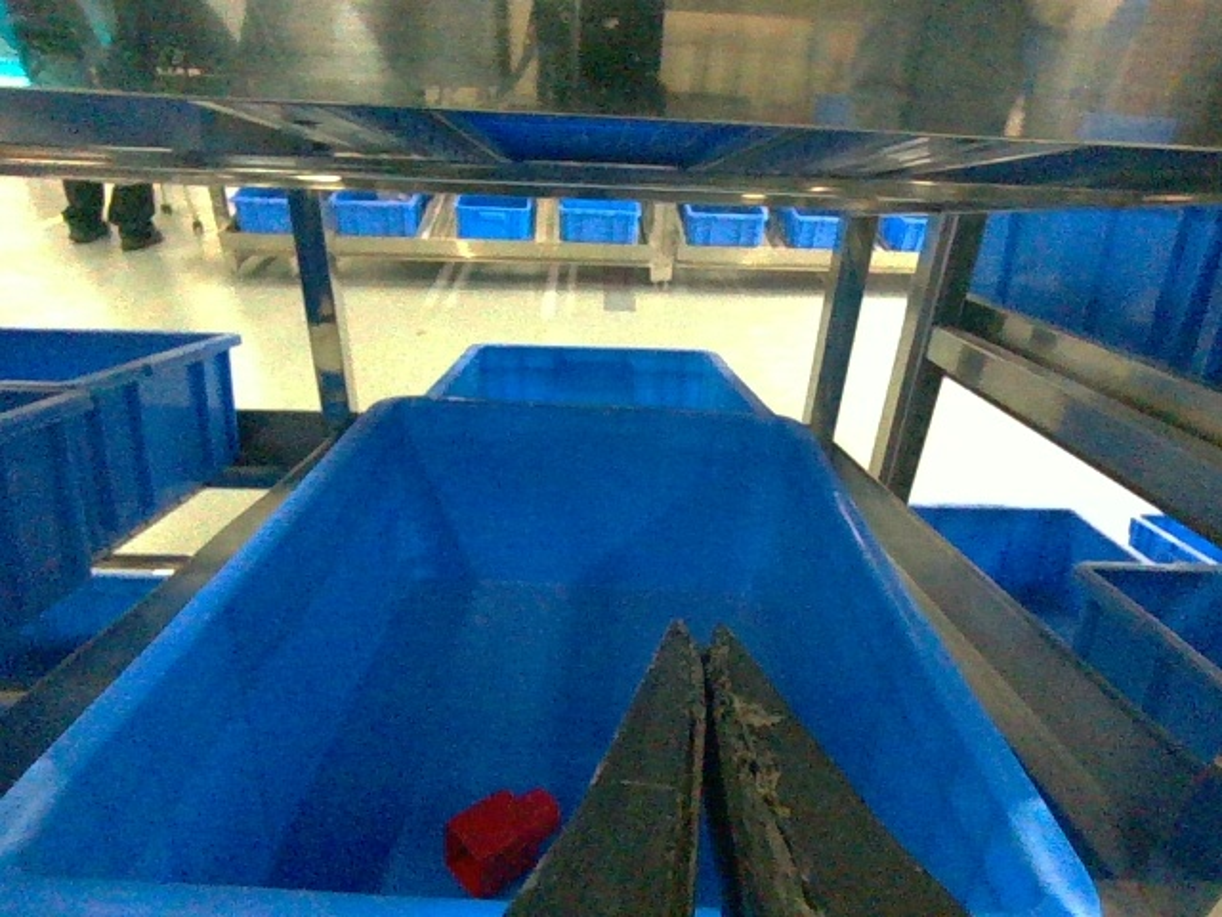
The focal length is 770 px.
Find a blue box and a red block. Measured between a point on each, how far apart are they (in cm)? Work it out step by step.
Blue box: at (289, 633), depth ≈ 40.1 cm
Red block: at (501, 837), depth ≈ 37.8 cm
Offset across the image ≈ 15.0 cm
Depth offset = 40.1 − 37.8 = 2.3 cm
Total distance = √(offset across the image² + depth offset²) = √(15.0² + 2.3²) = 15.2 cm
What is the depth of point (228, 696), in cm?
33.8
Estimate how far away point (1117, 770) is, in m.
0.47
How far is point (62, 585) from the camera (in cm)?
67.3
